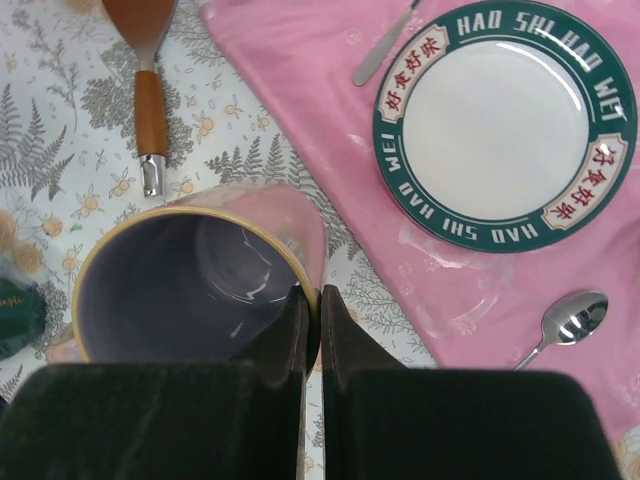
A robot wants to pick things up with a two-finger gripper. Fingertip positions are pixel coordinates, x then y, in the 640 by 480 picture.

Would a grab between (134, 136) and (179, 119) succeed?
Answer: Yes

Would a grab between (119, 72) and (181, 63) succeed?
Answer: No

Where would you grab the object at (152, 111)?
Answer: [[131, 132], [180, 122]]

